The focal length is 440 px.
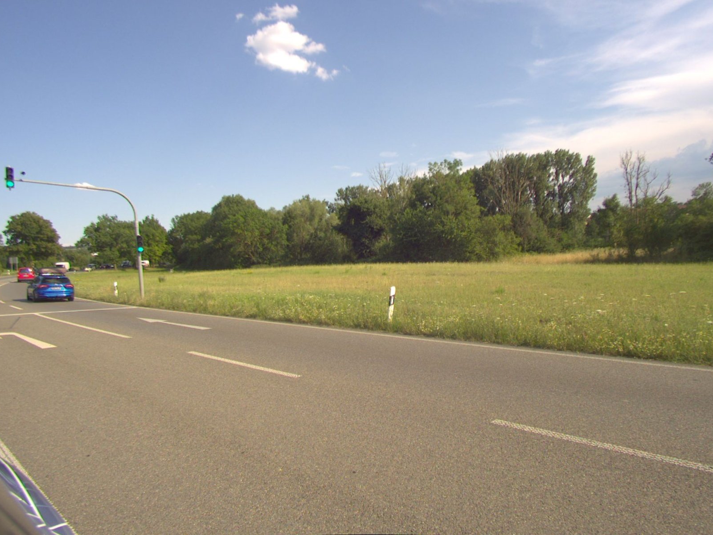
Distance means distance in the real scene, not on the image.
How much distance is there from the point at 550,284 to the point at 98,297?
83.1ft

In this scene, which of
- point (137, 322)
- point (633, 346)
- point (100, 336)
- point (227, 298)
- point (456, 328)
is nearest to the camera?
point (633, 346)

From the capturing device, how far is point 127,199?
22890 mm

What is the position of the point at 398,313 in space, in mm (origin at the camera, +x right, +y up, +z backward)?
(1060, -1115, -11126)

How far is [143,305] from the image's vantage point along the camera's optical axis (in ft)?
67.5

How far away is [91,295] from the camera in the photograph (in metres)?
28.0

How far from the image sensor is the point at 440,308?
1168 centimetres

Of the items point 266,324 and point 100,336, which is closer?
point 100,336

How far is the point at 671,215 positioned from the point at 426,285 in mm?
29494

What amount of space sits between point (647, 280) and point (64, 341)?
58.4 ft

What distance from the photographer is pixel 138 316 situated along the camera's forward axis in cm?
1559

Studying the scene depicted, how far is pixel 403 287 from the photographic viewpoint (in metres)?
17.1

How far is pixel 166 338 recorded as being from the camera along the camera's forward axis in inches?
397

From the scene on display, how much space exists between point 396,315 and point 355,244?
6725 cm

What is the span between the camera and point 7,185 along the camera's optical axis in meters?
19.7

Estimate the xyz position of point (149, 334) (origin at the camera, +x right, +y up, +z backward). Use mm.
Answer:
(-4919, -1542, -10797)

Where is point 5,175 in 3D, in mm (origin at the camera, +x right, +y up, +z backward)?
(-14930, 3818, -19600)

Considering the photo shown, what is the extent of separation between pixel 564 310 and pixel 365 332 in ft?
15.5

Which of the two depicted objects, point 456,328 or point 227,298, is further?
point 227,298

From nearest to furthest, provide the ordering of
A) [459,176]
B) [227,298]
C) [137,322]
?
[137,322], [227,298], [459,176]

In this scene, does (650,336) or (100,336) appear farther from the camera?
(100,336)

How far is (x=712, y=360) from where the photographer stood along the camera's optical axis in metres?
6.21

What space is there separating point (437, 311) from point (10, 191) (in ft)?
65.1
